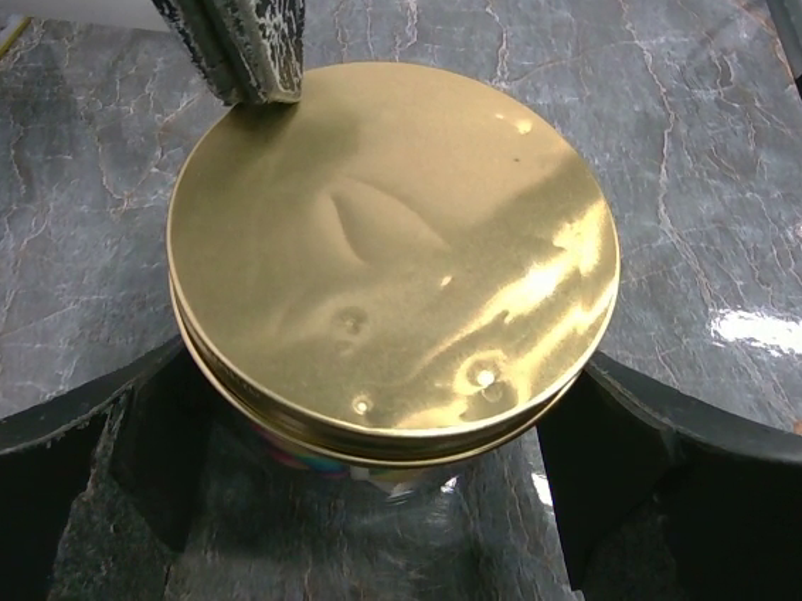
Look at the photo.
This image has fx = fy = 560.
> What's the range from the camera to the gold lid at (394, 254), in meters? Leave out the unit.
0.093
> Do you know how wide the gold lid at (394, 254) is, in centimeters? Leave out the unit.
7.6
